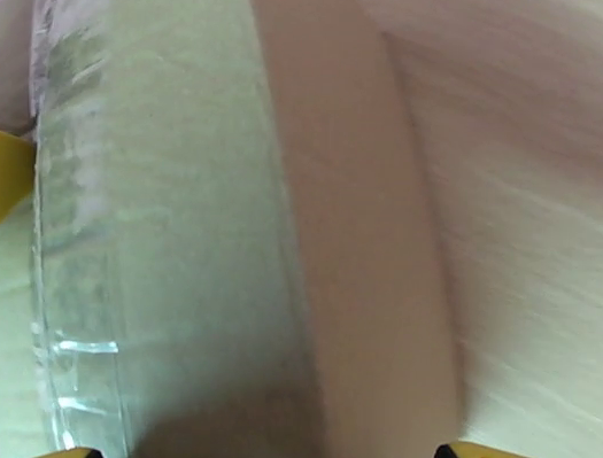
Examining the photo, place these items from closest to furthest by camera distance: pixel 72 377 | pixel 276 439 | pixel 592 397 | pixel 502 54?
1. pixel 276 439
2. pixel 72 377
3. pixel 592 397
4. pixel 502 54

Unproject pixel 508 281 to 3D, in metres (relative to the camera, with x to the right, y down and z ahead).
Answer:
(0.103, 0.026, 0.222)

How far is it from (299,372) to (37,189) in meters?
0.09

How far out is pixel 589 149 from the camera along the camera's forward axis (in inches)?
8.24

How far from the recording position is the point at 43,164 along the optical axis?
0.12 m

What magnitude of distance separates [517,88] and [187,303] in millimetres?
214

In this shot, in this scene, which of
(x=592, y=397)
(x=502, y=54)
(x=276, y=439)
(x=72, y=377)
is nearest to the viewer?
(x=276, y=439)

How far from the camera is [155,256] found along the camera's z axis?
0.09 meters

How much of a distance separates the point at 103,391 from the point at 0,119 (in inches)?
4.33

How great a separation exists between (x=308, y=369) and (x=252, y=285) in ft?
0.06

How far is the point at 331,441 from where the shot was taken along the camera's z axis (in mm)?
77

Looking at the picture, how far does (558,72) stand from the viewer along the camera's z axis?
0.22m

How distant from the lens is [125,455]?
0.299ft

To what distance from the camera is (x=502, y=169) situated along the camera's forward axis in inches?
8.99

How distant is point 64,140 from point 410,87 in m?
0.19

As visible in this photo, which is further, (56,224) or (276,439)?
(56,224)

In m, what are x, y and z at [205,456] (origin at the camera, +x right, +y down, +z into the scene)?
(-0.018, 0.044, 0.084)

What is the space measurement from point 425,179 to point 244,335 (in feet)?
0.60

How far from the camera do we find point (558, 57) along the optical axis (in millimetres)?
219

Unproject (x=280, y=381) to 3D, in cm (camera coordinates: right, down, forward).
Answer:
(-0.3, 2.6, 8.1)

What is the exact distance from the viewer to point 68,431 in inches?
3.99

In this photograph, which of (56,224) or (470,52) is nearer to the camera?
(56,224)

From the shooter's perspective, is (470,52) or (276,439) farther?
(470,52)
